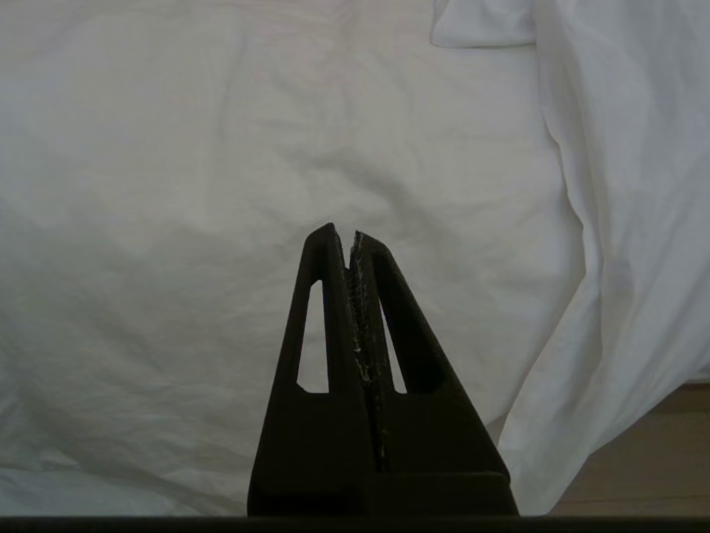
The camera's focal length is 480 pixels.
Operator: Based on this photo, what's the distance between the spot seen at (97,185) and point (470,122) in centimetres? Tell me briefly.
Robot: Roughly 25.1cm in a straight line.
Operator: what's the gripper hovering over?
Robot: wrinkled white fabric, maybe a bed
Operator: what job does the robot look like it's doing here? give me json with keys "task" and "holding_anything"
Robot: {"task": "probably handling or straightening white bedding or cloth", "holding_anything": false}
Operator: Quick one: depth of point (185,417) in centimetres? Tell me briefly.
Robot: Close to 34.7cm.
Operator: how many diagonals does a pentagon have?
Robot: a pentagon has five diagonals.
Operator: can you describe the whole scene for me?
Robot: a dark two-fingered gripper with its fingers closed points out over a spread of wrinkled white fabric. another fold of white cloth drapes down the right side, and a bit of brown surface shows in the bottom right corner. the lighting is fairly dim.
